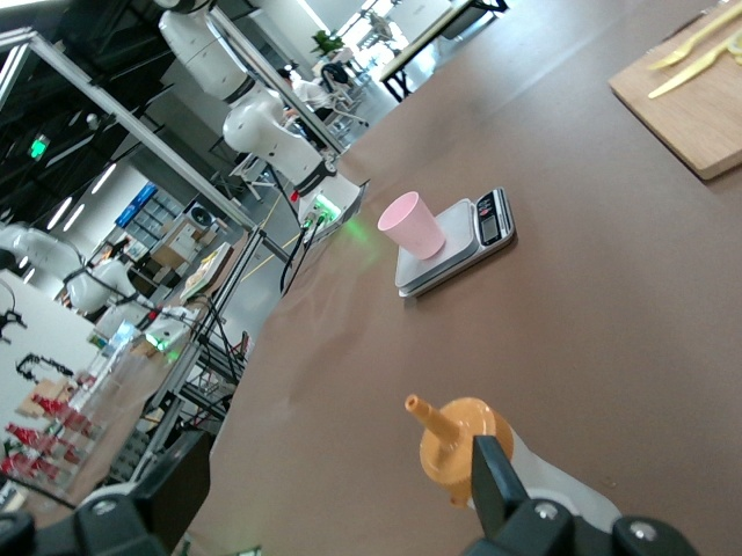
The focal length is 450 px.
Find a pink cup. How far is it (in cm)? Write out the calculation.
Position in the image: (408, 222)
Edge pixels: (391, 204), (438, 251)
Size in the image = √((438 - 391)² + (251 - 204)²) = 66 px
Actual size ≈ 10.0 cm
Distance from the camera = focal length × actual size / size in the image = 450 × 10.0 / 66 = 68.2 cm
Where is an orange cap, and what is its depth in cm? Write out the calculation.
Position in the image: (452, 428)
Edge pixels: (422, 465), (484, 402)
Size in the image = √((484 - 422)² + (465 - 402)²) = 88 px
Actual size ≈ 5.0 cm
Distance from the camera = focal length × actual size / size in the image = 450 × 5.0 / 88 = 25.6 cm
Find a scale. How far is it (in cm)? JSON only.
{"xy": [478, 228], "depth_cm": 66.6}
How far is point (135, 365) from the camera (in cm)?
203.1
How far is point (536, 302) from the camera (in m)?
0.52
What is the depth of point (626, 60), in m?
0.74
